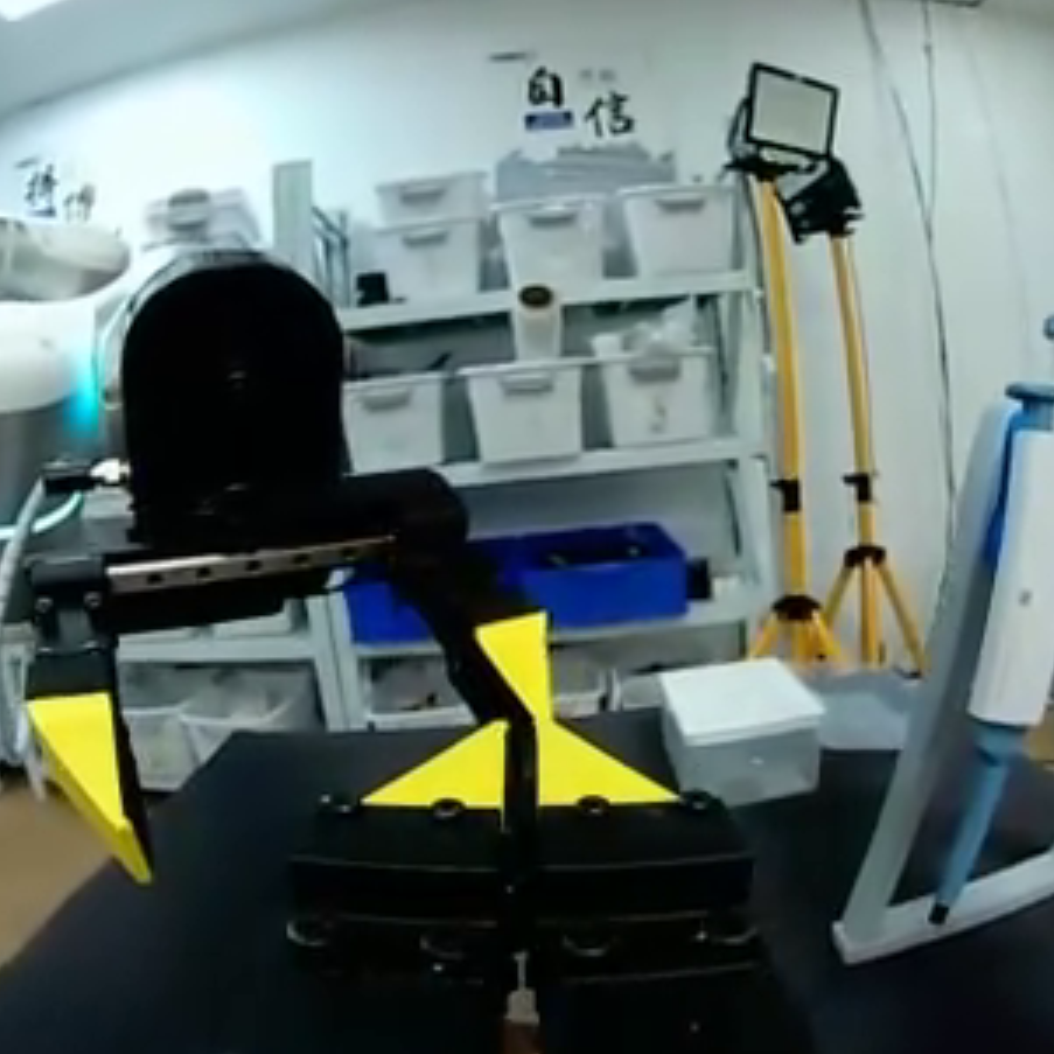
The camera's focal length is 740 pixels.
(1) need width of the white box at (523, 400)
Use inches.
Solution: 9.7 in
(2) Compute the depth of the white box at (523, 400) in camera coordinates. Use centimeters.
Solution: 172.6 cm
